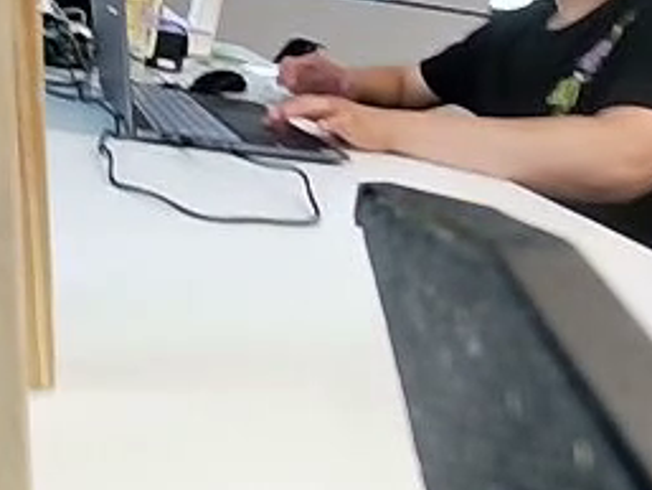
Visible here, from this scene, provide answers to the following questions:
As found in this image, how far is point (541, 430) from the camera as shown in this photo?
2.70 inches

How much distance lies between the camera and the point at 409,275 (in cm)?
9.2

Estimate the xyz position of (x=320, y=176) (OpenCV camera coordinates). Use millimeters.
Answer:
(-5, -65, 737)

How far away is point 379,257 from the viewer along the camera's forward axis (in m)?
0.10

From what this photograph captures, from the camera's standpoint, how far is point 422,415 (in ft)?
0.30

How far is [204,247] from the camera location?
46.6 cm

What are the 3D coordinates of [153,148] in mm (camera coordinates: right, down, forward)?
(-161, -90, 708)

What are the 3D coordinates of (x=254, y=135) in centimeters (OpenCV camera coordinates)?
(-7.3, -11.4, 80.3)

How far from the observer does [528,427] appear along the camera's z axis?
0.230 ft

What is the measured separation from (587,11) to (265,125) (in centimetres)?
45.3

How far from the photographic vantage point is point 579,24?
1018mm

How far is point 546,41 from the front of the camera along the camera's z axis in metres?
1.04

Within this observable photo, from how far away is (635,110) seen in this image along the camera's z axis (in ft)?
3.02
